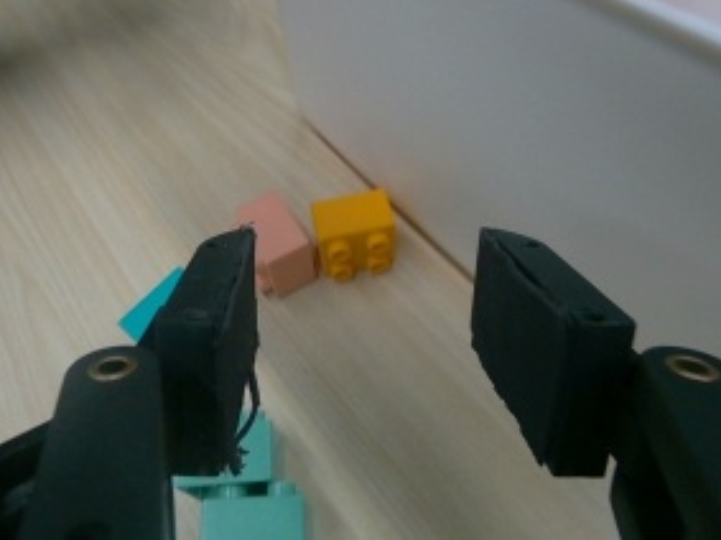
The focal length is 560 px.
With the white bin at (607, 159) as the reference, is the orange brick at (355, 235) to its left or right in the image?
Answer:
left
Does the orange brick at (355, 235) exceed the width that fits between gripper fingers opened to 3 inches?
Answer:
no
Would you say the white bin at (607, 159) is closer to the viewer than the orange brick at (355, 235), or farther from the viewer?
Answer:
closer
